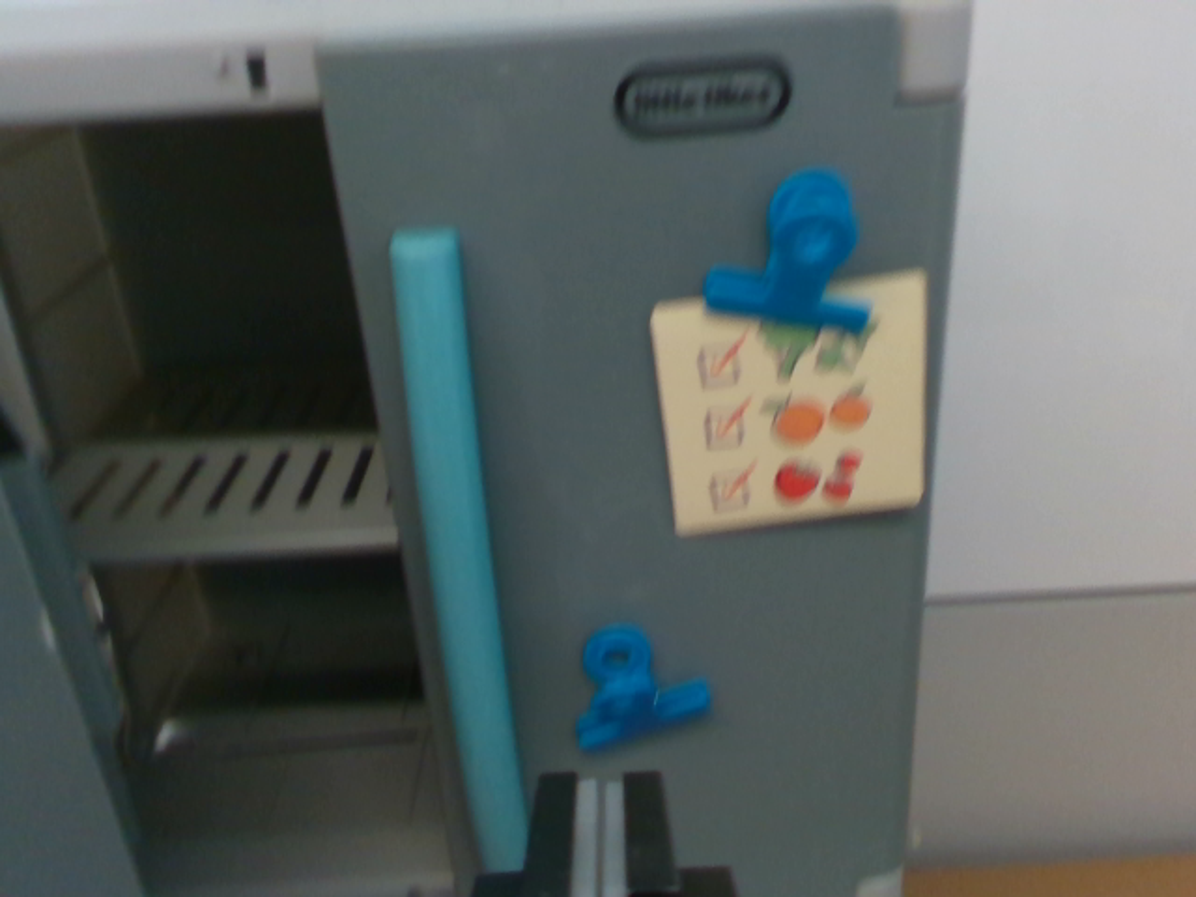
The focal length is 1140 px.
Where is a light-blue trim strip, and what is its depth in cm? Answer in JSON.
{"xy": [425, 256], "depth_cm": 31.2}
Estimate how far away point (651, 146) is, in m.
0.316
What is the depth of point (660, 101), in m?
0.311
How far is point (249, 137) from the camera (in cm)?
56.2
